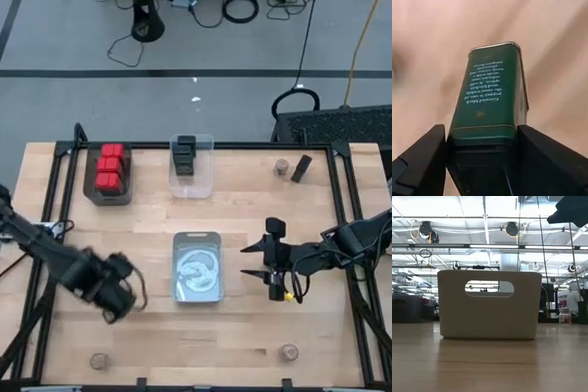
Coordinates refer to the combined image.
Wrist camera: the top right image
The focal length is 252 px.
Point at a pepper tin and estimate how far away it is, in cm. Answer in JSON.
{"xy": [488, 101], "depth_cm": 10.8}
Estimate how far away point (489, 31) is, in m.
0.23
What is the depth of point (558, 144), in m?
0.08
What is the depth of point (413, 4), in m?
0.22
